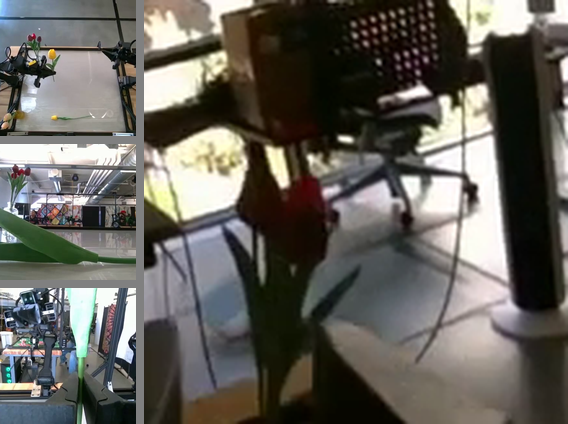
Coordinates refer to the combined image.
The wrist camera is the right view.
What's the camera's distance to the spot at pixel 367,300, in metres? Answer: around 3.170m
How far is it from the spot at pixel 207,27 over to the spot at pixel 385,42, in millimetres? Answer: around 1441mm
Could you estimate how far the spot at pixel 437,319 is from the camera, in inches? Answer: around 116.7in
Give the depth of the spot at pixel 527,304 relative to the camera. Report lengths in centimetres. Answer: around 286.4cm
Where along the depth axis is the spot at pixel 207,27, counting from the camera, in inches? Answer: around 147.1in
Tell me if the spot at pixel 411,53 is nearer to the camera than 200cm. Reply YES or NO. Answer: NO
